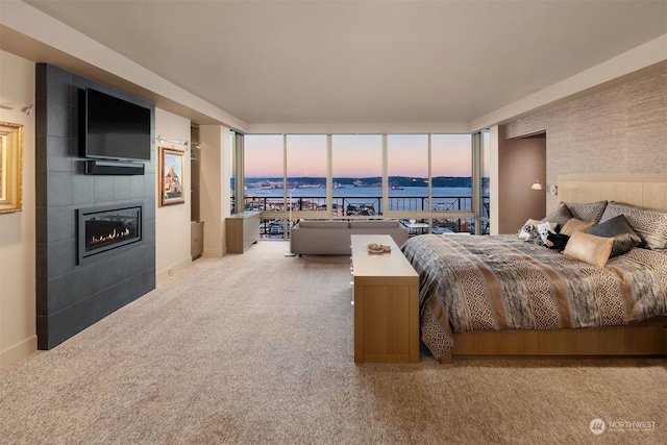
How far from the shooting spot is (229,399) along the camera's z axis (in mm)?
2414

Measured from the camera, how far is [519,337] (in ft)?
9.66

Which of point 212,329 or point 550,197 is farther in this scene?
point 550,197

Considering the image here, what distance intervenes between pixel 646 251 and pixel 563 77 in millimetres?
2508

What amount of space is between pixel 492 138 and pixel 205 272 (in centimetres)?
587

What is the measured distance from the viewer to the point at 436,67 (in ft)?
14.1

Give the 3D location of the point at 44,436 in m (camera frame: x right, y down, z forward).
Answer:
(-1.55, 1.14, 2.07)

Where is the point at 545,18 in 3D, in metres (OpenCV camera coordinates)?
(1.64, -1.58, 2.98)

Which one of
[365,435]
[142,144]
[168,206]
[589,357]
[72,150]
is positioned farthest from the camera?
[168,206]

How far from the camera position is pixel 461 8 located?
9.25 feet

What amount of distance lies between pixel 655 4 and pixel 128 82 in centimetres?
457

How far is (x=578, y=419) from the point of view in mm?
2201

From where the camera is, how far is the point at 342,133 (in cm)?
873

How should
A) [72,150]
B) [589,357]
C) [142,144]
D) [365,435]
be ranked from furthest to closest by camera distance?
1. [142,144]
2. [72,150]
3. [589,357]
4. [365,435]

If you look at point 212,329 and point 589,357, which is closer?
point 589,357

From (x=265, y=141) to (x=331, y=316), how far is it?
603 centimetres

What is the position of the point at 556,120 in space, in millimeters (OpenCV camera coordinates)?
(3276, -1504, 5695)

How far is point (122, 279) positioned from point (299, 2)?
3.44m

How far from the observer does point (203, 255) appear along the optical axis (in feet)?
24.0

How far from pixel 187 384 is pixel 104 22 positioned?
2807 millimetres

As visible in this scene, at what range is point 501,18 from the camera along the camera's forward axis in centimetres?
298

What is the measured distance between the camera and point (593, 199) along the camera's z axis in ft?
15.7
